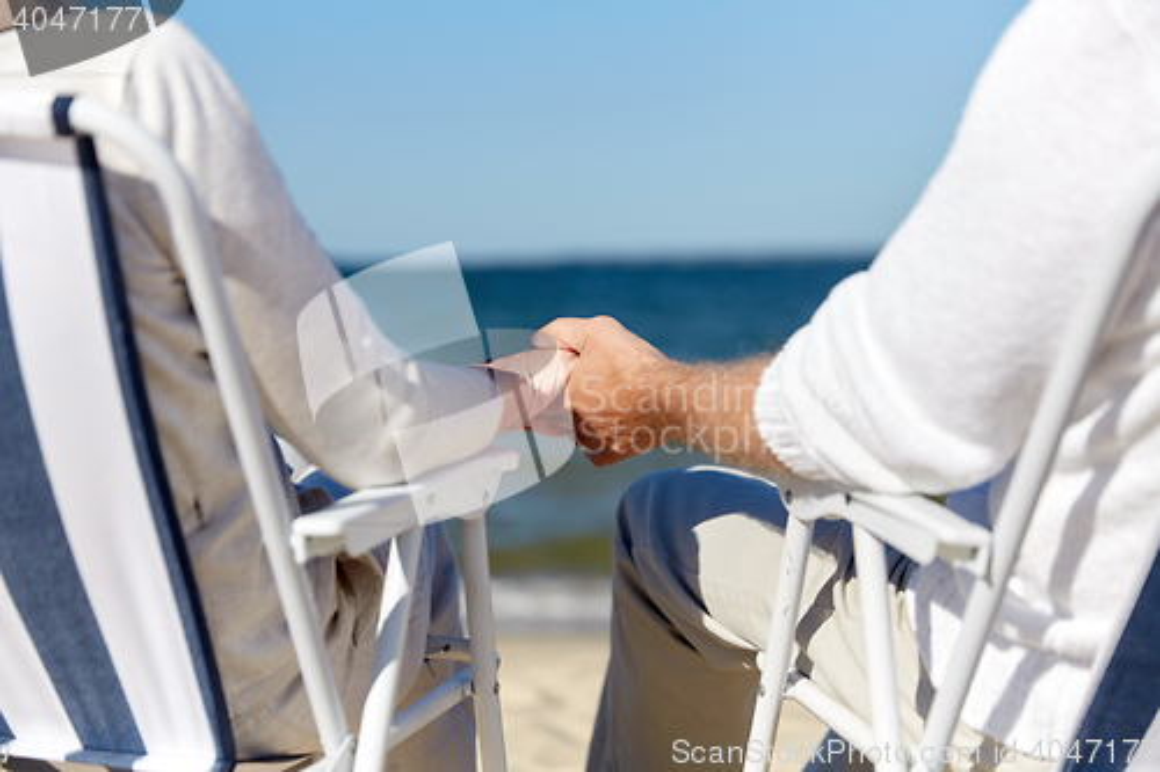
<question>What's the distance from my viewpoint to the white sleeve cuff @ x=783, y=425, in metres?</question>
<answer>About 1.193 metres from the camera.</answer>
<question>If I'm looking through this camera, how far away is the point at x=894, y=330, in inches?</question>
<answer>Depth: 43.2 inches.</answer>
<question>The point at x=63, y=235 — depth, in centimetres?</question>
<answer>I'd say 105.7 centimetres.</answer>
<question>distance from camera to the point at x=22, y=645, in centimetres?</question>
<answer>Approximately 117.3 centimetres.</answer>
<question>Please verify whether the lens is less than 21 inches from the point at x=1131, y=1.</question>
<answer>No.</answer>
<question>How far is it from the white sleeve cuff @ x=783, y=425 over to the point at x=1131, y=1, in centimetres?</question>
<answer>About 44.7 centimetres, straight-line.</answer>
